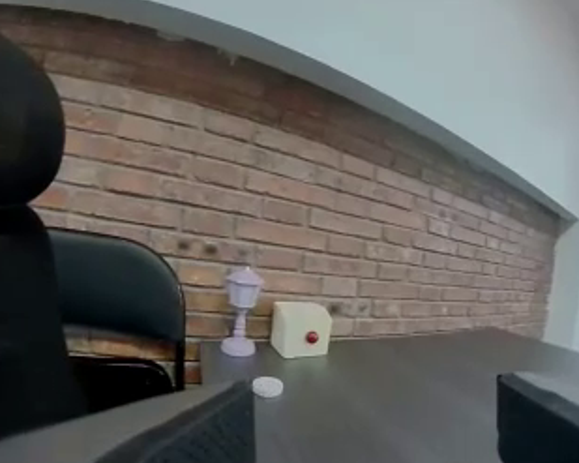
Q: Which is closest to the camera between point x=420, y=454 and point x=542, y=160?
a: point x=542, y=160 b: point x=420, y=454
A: b
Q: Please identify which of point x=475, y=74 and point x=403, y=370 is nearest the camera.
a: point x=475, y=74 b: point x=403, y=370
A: b
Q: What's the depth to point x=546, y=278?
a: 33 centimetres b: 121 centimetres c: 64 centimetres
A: b
